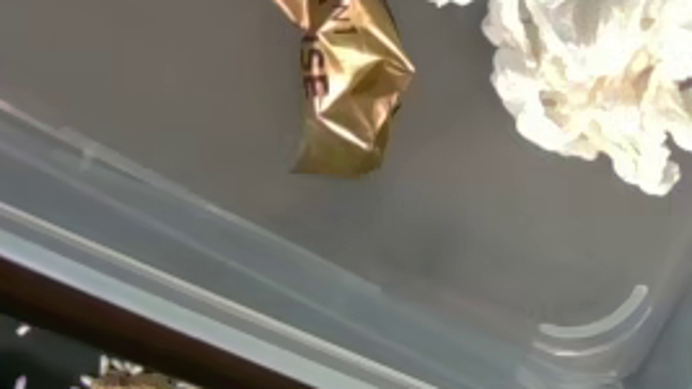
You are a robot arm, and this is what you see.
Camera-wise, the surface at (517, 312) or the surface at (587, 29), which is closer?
surface at (587, 29)
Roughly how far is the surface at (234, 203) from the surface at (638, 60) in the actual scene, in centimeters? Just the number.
13.1
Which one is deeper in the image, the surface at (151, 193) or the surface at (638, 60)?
surface at (151, 193)
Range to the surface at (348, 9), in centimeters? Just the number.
23.8
